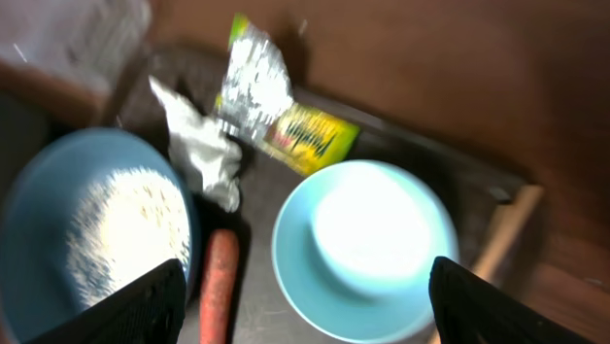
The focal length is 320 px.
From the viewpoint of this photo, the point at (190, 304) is 278 mm away.
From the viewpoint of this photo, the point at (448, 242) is 200 mm away.
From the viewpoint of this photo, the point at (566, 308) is 224 mm away.
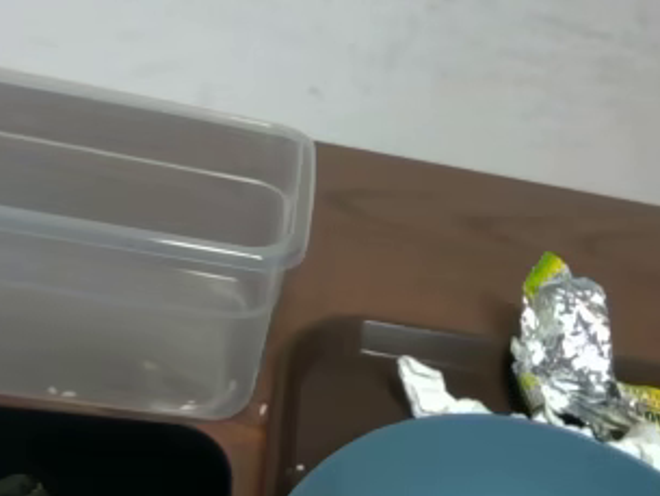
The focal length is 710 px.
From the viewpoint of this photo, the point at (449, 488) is 282 mm away.
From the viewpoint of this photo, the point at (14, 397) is 314 mm away.
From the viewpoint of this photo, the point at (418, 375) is 352 mm away.
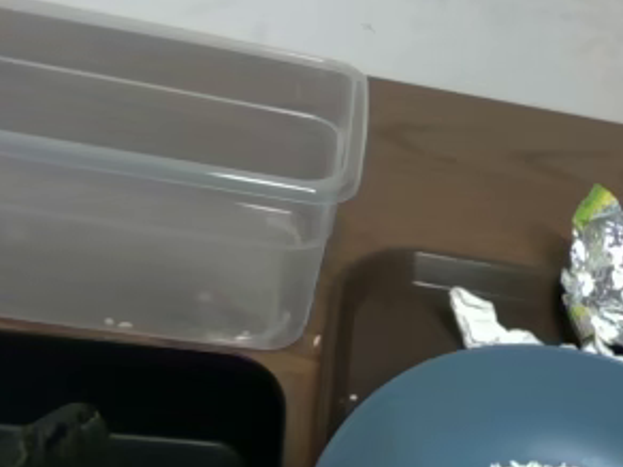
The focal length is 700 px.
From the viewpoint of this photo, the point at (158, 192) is 278 mm away.
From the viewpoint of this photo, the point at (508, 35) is 573 mm away.
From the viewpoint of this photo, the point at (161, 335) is 331 mm away.
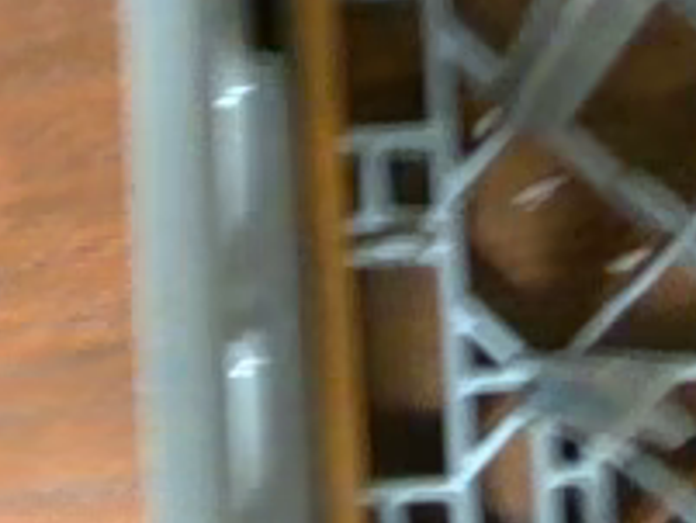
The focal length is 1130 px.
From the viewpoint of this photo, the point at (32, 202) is 235 mm away.
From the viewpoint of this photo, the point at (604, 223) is 228 mm away.
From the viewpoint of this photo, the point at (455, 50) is 218 mm away.
